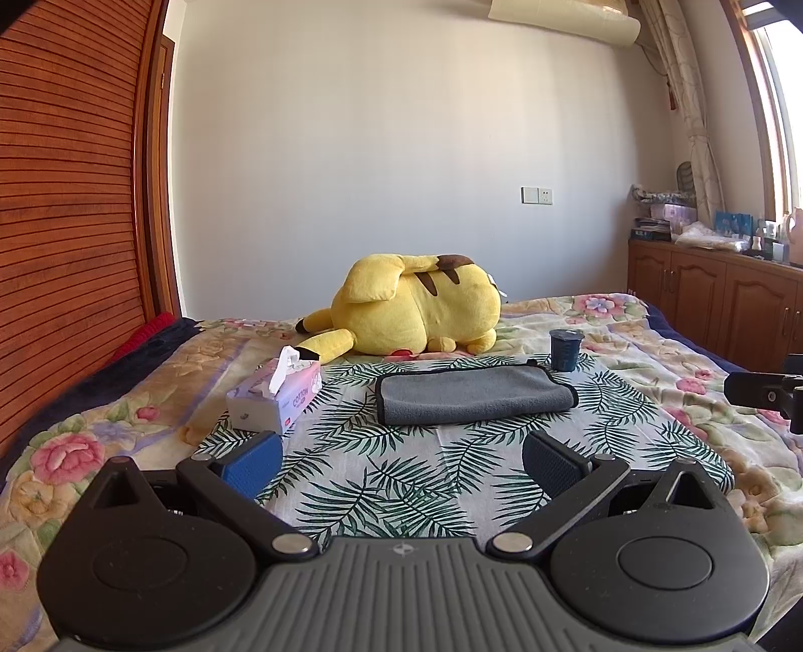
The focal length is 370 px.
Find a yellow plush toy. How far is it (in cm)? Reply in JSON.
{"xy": [394, 302], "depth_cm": 76.7}
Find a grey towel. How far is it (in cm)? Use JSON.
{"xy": [511, 390], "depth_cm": 55.0}
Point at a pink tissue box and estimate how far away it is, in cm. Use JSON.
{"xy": [257, 413], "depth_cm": 45.5}
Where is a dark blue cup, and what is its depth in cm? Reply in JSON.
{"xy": [567, 340], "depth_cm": 61.0}
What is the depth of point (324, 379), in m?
0.624
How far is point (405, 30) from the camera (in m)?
1.350
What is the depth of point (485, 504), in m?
0.330
